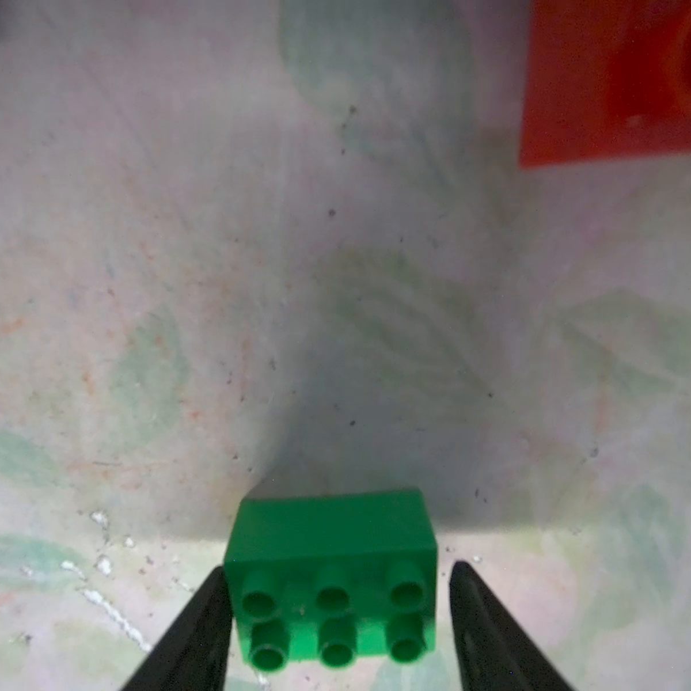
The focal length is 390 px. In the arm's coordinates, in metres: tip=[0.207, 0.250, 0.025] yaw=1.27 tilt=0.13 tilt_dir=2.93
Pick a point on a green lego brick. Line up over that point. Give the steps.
Green lego brick: at (330, 526)
Where the gripper would land: (334, 580)
Offset right in the picture ≈ -0.001 m
Offset up in the picture ≈ 0.014 m
Picture right, in the arm's axes = (cos(yaw), sin(yaw)) = (cos(1.27), sin(1.27)) = (0.296, 0.955)
Picture up, in the arm's axes = (-sin(yaw), cos(yaw)) = (-0.955, 0.296)
Move = offset right × picture right + offset up × picture up = -0.001 × (0.296, 0.955) + 0.014 × (-0.955, 0.296) = (-0.014, 0.003) m
Target = tip + move = (0.207, 0.250) + (-0.014, 0.003) = (0.193, 0.253) m
Length of the move = √((-0.014)² + 0.003²) = 0.014 m
Lined up before the move (within 0.02 m)? 0.014 < 0.02, so yes
